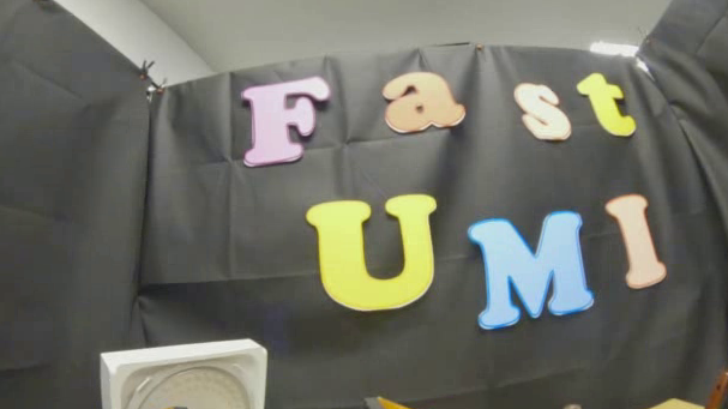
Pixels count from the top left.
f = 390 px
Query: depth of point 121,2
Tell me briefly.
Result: Relative to the camera, point 121,2 sits at a depth of 200.1 cm.
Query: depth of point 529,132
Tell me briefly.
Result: Relative to the camera, point 529,132 sits at a depth of 112.9 cm.
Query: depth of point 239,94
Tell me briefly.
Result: Relative to the camera, point 239,94 sits at a depth of 129.4 cm.
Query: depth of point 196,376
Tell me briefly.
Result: Relative to the camera, point 196,376 sits at a depth of 42.3 cm.
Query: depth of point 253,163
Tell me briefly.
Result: Relative to the camera, point 253,163 sits at a depth of 116.5 cm.
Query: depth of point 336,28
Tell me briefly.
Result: Relative to the camera, point 336,28 sits at a depth of 278.2 cm.
